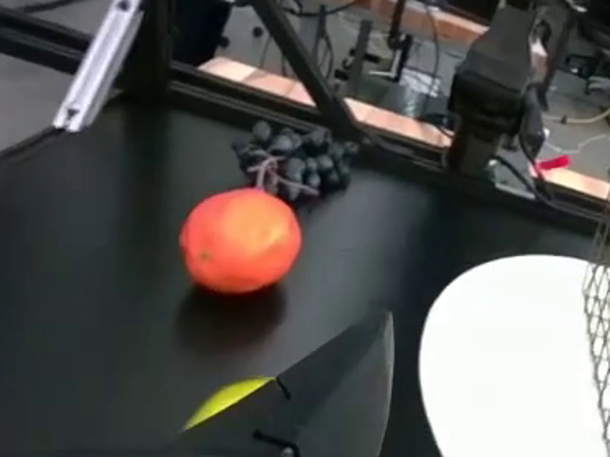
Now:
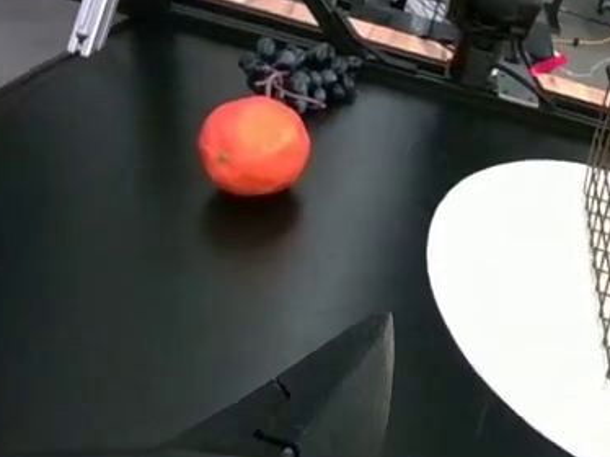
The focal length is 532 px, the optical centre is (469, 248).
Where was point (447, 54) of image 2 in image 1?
[444, 140]
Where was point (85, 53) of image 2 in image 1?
[73, 128]
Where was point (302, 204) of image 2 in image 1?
[287, 300]
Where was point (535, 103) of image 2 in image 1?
[533, 194]
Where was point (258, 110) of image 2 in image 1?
[247, 204]
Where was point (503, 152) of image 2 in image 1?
[500, 246]
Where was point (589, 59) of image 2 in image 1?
[577, 136]
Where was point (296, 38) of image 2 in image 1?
[292, 120]
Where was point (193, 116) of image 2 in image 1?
[180, 200]
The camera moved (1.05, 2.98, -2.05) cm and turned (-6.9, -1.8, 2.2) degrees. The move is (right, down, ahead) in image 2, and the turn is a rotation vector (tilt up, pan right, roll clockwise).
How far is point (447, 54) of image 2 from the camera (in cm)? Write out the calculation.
In image 1: (444, 140)
Lens distortion: small
With the camera's turn undone = (444, 140) rotated by (6.9, 1.8, -2.2) degrees = (455, 72)
Disparity in y = 72 - 54 = 18 px
Pixels from centre = 72 - 248 = -176 px
Depth = (focal length · move down - pixels from centre · move ahead) / disparity = (532 · 2.98 - (-176) · (-2.05)) / 18 = (1585.36 - 360.8) / 18 = 1224.56 / 18 = 68.0 cm
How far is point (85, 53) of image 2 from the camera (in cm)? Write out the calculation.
In image 1: (73, 128)
Lens distortion: too large to triangulate
Depth ≈ 48.0 cm
